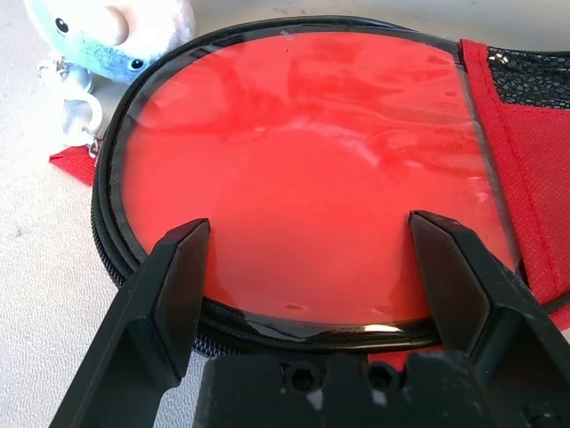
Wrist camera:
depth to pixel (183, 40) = 7.4 inches
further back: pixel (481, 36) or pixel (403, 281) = pixel (481, 36)
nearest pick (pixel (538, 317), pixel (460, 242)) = pixel (538, 317)
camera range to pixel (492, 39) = 8.2 inches
